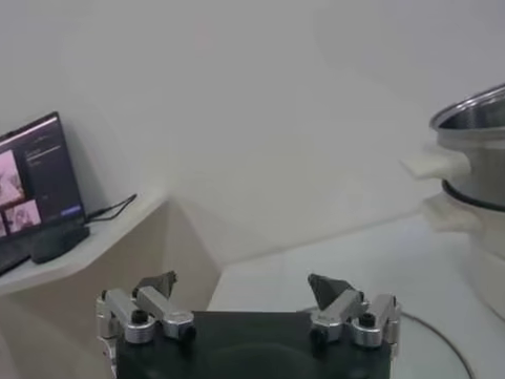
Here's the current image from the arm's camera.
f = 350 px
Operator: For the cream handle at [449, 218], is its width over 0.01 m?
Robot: Yes
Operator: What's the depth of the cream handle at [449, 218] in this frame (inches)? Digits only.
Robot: 14.0
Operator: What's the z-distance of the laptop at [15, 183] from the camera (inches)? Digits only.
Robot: 32.4
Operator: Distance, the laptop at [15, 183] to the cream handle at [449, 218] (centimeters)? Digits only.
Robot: 88.1
